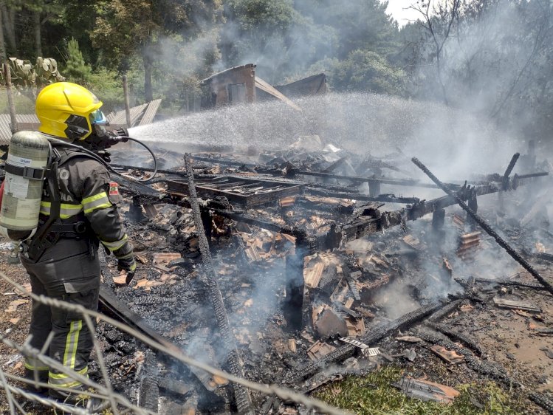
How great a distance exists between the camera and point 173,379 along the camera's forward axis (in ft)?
11.6

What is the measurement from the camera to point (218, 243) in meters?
6.62

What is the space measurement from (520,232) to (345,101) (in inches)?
728

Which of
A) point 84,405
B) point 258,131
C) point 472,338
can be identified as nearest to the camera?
point 84,405

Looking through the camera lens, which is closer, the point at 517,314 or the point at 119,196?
the point at 119,196

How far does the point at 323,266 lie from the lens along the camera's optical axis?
582 cm

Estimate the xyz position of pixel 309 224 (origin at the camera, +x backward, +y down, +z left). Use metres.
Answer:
(-7.95, 0.38, -0.76)

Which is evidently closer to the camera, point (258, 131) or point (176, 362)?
point (176, 362)

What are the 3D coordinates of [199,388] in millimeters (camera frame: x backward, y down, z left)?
(-3420, 1777, 757)

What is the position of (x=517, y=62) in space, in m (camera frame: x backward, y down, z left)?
(-16.04, -6.70, -11.15)

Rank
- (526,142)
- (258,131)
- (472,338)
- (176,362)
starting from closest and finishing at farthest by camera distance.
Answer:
(176,362) < (472,338) < (526,142) < (258,131)

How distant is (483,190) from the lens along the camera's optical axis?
6.91 meters

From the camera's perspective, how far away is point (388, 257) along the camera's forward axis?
6.73 m

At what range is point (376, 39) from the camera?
161 feet

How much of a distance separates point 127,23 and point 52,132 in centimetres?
2216

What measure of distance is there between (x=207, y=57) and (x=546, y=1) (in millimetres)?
21915

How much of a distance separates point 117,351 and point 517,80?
18986 millimetres

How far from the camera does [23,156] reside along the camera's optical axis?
2613mm

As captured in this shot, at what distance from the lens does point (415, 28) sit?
162 feet

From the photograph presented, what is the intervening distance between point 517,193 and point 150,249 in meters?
11.1

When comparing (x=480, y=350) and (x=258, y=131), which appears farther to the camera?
(x=258, y=131)

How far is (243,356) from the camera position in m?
4.07

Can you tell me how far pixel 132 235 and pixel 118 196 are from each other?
4.40m
